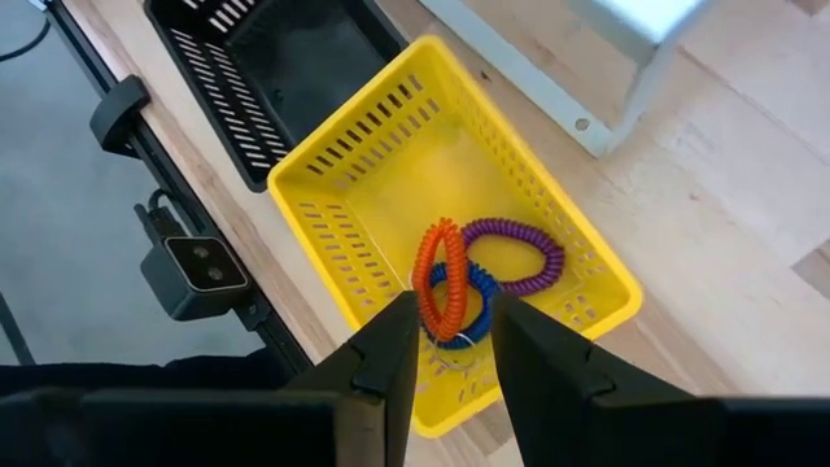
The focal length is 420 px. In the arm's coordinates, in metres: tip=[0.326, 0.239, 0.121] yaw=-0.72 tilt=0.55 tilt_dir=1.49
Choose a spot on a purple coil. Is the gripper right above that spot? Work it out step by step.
Purple coil: at (519, 253)
Spot straight below the gripper: (516, 285)
Error right in the image ≈ 0.002 m
Error up in the image ≈ 0.018 m
Image right, in the arm's axes = (cos(yaw), sin(yaw)) = (cos(-0.72), sin(-0.72)) = (0.752, -0.659)
Image up, in the arm's axes = (-sin(yaw), cos(yaw)) = (0.659, 0.752)
Move = error right · image right + error up · image up = 0.002 · (0.752, -0.659) + 0.018 · (0.659, 0.752) = (0.013, 0.012) m
New position = tip + move = (0.326, 0.239) + (0.013, 0.012) = (0.339, 0.251) m
Length of the move = √(0.013² + 0.012²) = 0.018 m
Lined up (within 0.02 m)? 0.018 < 0.02, so yes
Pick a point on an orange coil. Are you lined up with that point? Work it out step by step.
Orange coil: at (441, 278)
Spot straight below the gripper: (516, 285)
Error right in the image ≈ -0.039 m
Error up in the image ≈ 0.005 m
Image right, in the arm's axes = (cos(yaw), sin(yaw)) = (cos(-0.72), sin(-0.72)) = (0.752, -0.659)
Image up, in the arm's axes = (-sin(yaw), cos(yaw)) = (0.659, 0.752)
Move = error right · image right + error up · image up = -0.039 · (0.752, -0.659) + 0.005 · (0.659, 0.752) = (-0.026, 0.029) m
New position = tip + move = (0.326, 0.239) + (-0.026, 0.029) = (0.300, 0.268) m
Length of the move = √((-0.026)² + 0.029²) = 0.039 m
Lined up (within 0.02 m)? 0.039 ≥ 0.02, so no
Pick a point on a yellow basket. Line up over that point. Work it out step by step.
Yellow basket: at (402, 175)
Spot straight below the gripper: (516, 285)
Error right in the image ≈ -0.067 m
Error up in the image ≈ 0.065 m
Image right, in the arm's axes = (cos(yaw), sin(yaw)) = (cos(-0.72), sin(-0.72)) = (0.752, -0.659)
Image up, in the arm's axes = (-sin(yaw), cos(yaw)) = (0.659, 0.752)
Move = error right · image right + error up · image up = -0.067 · (0.752, -0.659) + 0.065 · (0.659, 0.752) = (-0.008, 0.093) m
New position = tip + move = (0.326, 0.239) + (-0.008, 0.093) = (0.318, 0.332) m
Length of the move = √((-0.008)² + 0.093²) = 0.093 m
Lined up already (within 0.02 m)? 0.093 ≥ 0.02, so no
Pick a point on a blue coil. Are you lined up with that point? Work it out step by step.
Blue coil: at (470, 305)
Spot straight below the gripper: (516, 285)
Error right in the image ≈ -0.024 m
Error up in the image ≈ -0.010 m
Image right, in the arm's axes = (cos(yaw), sin(yaw)) = (cos(-0.72), sin(-0.72)) = (0.752, -0.659)
Image up, in the arm's axes = (-sin(yaw), cos(yaw)) = (0.659, 0.752)
Move = error right · image right + error up · image up = -0.024 · (0.752, -0.659) + (-0.010) · (0.659, 0.752) = (-0.025, 0.008) m
New position = tip + move = (0.326, 0.239) + (-0.025, 0.008) = (0.301, 0.247) m
Length of the move = √((-0.025)² + 0.008²) = 0.026 m
Lined up (within 0.02 m)? 0.026 ≥ 0.02, so no
